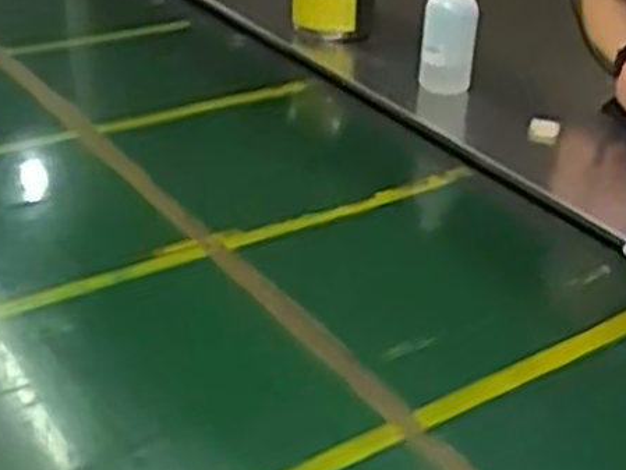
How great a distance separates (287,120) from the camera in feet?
5.03

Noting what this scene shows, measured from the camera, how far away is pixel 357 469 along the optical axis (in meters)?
0.82

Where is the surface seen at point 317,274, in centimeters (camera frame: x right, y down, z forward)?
(0.5, 4.4, 113.9)

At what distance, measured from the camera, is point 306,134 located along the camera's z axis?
1.55 metres

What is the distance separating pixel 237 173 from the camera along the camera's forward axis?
61.39 inches

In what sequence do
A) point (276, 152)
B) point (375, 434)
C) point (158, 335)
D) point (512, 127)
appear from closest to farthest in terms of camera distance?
point (375, 434)
point (158, 335)
point (512, 127)
point (276, 152)

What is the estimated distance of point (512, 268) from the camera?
4.095 ft

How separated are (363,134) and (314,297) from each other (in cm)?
49.3

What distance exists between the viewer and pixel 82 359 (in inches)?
37.33

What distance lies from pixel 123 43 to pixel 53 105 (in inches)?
8.33

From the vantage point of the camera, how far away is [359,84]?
1519 millimetres

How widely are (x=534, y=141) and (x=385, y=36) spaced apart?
395mm

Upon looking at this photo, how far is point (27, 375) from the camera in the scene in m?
0.94

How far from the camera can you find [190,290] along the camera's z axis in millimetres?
1054

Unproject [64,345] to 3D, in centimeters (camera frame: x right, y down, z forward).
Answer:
(-22.7, 10.1, 95.3)

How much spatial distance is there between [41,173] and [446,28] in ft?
1.87

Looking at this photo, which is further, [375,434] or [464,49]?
[464,49]

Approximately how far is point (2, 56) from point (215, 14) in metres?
0.35

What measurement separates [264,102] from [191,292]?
0.52 m

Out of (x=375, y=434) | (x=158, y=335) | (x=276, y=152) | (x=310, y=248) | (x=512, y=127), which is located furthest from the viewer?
(x=276, y=152)

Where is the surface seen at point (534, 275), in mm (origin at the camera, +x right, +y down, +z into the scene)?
(268, 49, 1204)

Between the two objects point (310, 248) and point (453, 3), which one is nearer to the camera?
point (310, 248)
